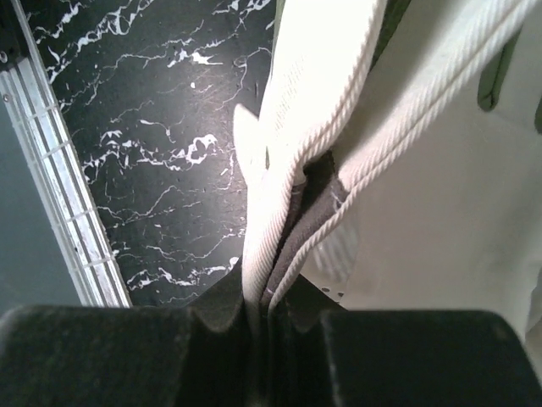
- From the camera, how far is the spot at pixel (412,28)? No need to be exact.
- roughly 64 millimeters
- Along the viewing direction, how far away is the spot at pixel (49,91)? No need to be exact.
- roughly 410 millimeters
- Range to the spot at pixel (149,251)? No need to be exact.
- roughly 403 millimeters
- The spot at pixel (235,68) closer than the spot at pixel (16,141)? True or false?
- true
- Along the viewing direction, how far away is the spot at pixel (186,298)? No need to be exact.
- roughly 396 millimeters
